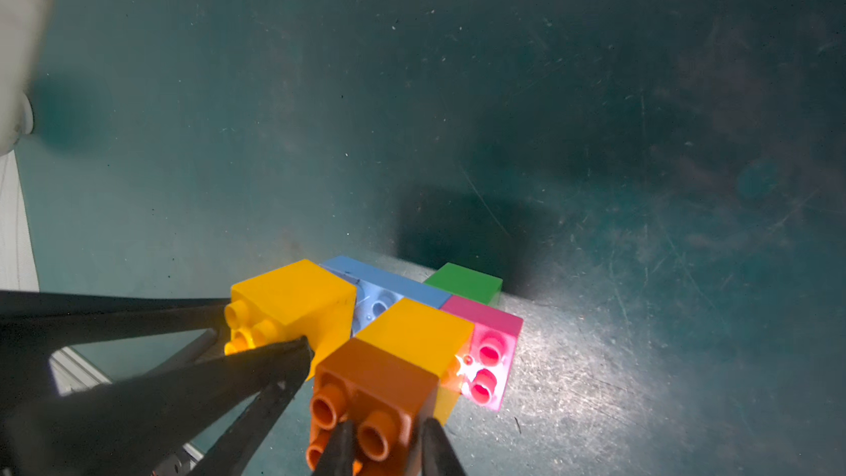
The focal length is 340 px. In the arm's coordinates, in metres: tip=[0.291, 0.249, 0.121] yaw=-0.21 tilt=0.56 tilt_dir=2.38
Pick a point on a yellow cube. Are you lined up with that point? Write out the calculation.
Yellow cube: at (420, 334)
Spot straight below the gripper: (379, 443)
Gap right in the picture ≈ 0.003 m
Gap up in the picture ≈ 0.021 m
Picture right, in the arm's axes = (cos(yaw), sin(yaw)) = (cos(-0.21), sin(-0.21)) = (0.978, -0.208)
Picture up, in the arm's axes = (-sin(yaw), cos(yaw)) = (0.208, 0.978)
Move = gap right × picture right + gap up × picture up = 0.003 × (0.978, -0.208) + 0.021 × (0.208, 0.978) = (0.007, 0.020) m
New position = tip + move = (0.291, 0.249) + (0.007, 0.020) = (0.298, 0.269) m
Length of the move = √(0.007² + 0.020²) = 0.021 m
Lined up (within 0.02 m)? 0.021 ≥ 0.02, so no
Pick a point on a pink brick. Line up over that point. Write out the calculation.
Pink brick: at (488, 363)
Spot straight below the gripper: (379, 443)
Gap right in the picture ≈ 0.020 m
Gap up in the picture ≈ 0.005 m
Picture right, in the arm's axes = (cos(yaw), sin(yaw)) = (cos(-0.21), sin(-0.21)) = (0.978, -0.208)
Picture up, in the arm's axes = (-sin(yaw), cos(yaw)) = (0.208, 0.978)
Move = gap right × picture right + gap up × picture up = 0.020 × (0.978, -0.208) + 0.005 × (0.208, 0.978) = (0.021, 0.001) m
New position = tip + move = (0.291, 0.249) + (0.021, 0.001) = (0.312, 0.250) m
Length of the move = √(0.021² + 0.001²) = 0.021 m
Lined up before the move (within 0.02 m)? 0.021 ≥ 0.02, so no
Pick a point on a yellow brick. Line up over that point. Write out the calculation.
Yellow brick: at (295, 302)
Spot straight below the gripper: (379, 443)
Gap right in the picture ≈ -0.045 m
Gap up in the picture ≈ 0.025 m
Picture right, in the arm's axes = (cos(yaw), sin(yaw)) = (cos(-0.21), sin(-0.21)) = (0.978, -0.208)
Picture up, in the arm's axes = (-sin(yaw), cos(yaw)) = (0.208, 0.978)
Move = gap right × picture right + gap up × picture up = -0.045 × (0.978, -0.208) + 0.025 × (0.208, 0.978) = (-0.039, 0.034) m
New position = tip + move = (0.291, 0.249) + (-0.039, 0.034) = (0.252, 0.283) m
Length of the move = √((-0.039)² + 0.034²) = 0.052 m
Lined up before the move (within 0.02 m)? 0.052 ≥ 0.02, so no
